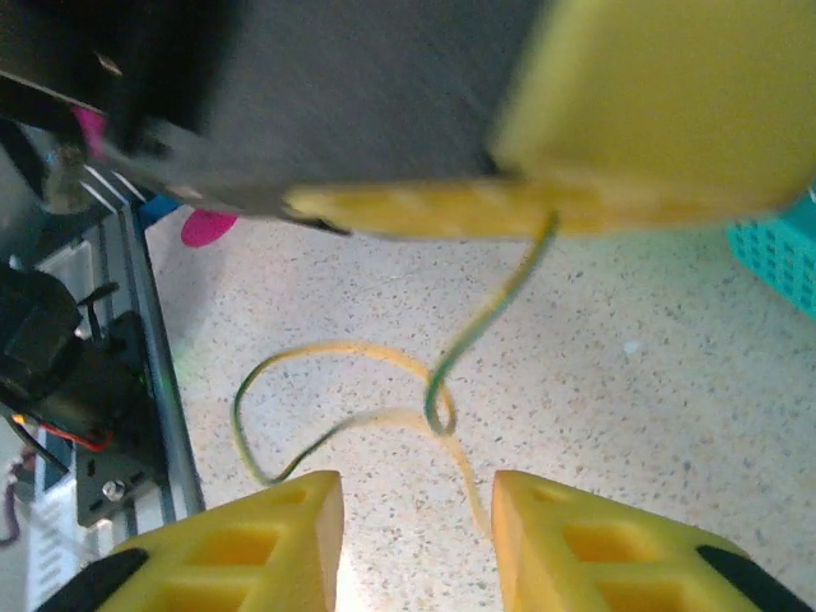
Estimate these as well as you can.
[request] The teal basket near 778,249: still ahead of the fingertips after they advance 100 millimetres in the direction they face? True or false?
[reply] true
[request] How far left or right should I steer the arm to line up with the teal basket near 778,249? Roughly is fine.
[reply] My estimate is 18 centimetres to the right.
